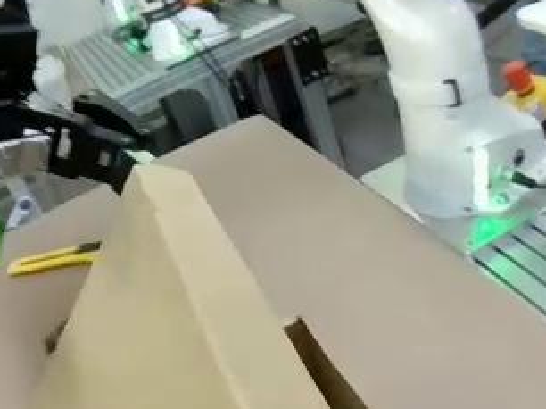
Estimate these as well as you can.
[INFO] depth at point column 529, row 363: 398 mm.
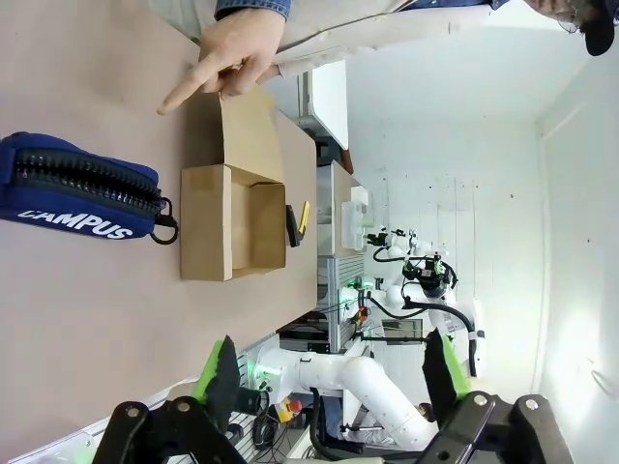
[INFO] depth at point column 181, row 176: 545 mm.
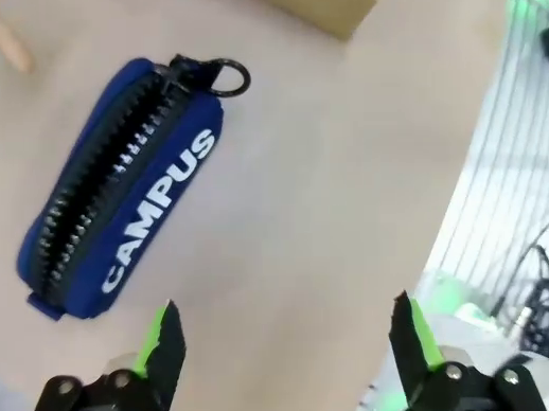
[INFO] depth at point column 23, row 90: 309 mm.
